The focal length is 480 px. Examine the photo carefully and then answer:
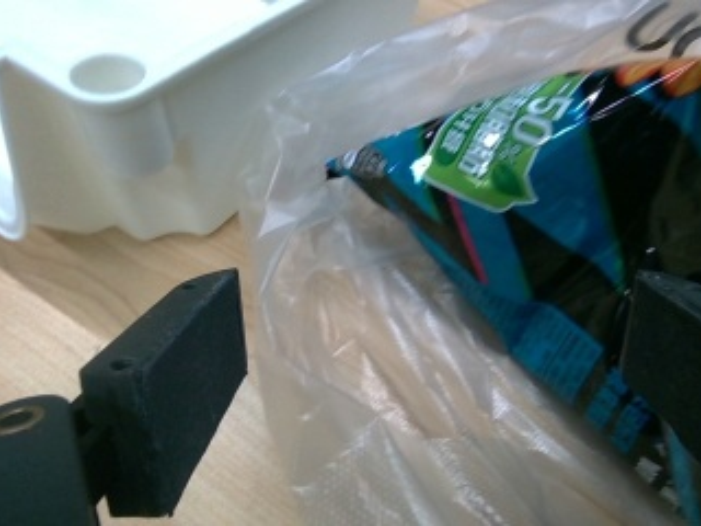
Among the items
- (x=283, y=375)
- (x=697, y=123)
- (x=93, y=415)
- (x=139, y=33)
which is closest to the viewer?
(x=93, y=415)

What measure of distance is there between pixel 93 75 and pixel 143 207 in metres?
0.056

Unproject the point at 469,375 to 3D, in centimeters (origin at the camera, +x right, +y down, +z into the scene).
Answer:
(4.1, 3.8, 15.9)

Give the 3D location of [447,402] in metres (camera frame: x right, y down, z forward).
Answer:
(0.032, 0.045, 0.153)

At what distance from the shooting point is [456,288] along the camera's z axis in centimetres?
17.5

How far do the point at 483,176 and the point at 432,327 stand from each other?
0.058 meters

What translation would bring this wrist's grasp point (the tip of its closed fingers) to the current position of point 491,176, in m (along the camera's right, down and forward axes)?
(0.023, -0.032, 0.025)

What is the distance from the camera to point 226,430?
14.5cm

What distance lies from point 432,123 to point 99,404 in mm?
123

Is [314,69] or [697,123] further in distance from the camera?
[314,69]

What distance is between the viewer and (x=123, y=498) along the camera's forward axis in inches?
2.67

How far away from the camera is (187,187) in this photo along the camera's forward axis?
157 mm

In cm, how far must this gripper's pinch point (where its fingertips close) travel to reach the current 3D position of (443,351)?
5.9

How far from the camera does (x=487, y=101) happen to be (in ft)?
0.471

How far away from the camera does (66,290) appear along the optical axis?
0.168m

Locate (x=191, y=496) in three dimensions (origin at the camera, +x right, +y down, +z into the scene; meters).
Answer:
(-0.043, 0.064, 0.135)

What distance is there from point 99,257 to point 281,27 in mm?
102

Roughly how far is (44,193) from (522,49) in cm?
17.0

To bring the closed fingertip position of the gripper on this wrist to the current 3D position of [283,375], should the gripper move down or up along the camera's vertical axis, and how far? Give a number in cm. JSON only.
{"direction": "down", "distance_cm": 3.0}

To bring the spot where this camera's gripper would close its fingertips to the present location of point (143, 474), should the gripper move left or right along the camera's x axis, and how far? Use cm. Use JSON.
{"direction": "left", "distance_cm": 4.6}

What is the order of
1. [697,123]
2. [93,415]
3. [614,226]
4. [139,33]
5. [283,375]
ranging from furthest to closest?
1. [139,33]
2. [283,375]
3. [614,226]
4. [697,123]
5. [93,415]

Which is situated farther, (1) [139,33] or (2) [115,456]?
(1) [139,33]

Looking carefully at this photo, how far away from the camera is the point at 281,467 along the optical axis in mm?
140

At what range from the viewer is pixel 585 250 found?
0.445 feet

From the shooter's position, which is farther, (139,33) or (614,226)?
(139,33)

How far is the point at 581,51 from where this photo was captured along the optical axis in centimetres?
18.5

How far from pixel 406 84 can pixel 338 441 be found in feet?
0.407
